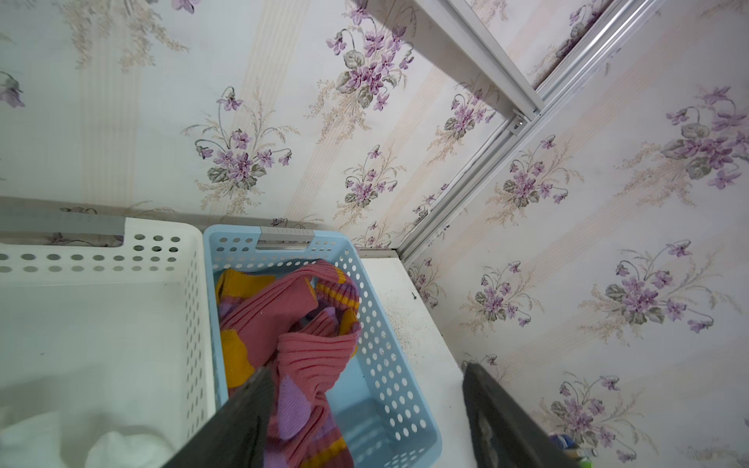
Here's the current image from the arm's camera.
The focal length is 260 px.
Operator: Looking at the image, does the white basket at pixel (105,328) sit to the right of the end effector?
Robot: no
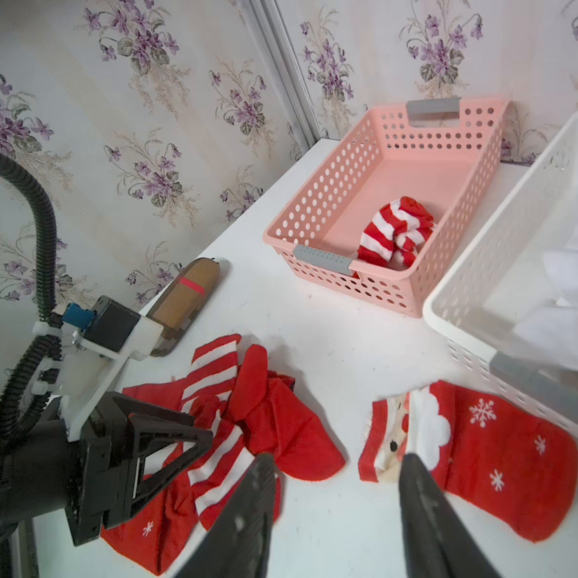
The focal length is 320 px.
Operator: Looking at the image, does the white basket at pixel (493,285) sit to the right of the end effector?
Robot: yes
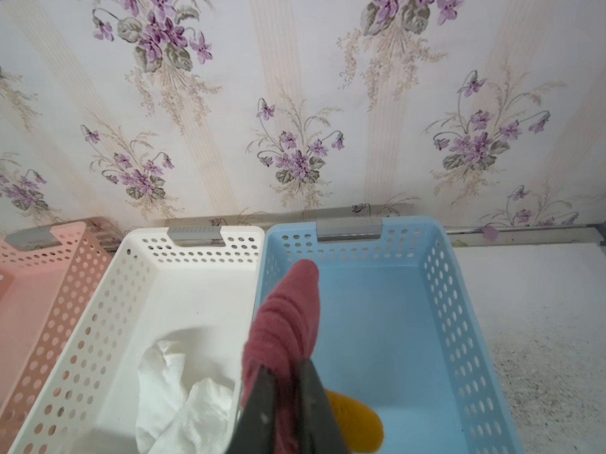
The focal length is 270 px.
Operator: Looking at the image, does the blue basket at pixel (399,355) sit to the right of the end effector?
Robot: yes
